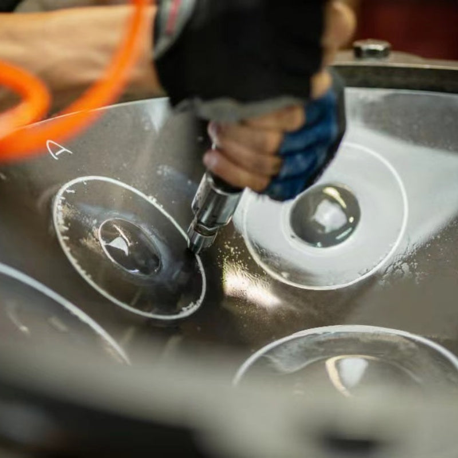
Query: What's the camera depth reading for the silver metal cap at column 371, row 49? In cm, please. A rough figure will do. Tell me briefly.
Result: Approximately 104 cm.
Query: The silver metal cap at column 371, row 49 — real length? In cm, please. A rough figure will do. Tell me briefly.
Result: 4 cm or so.
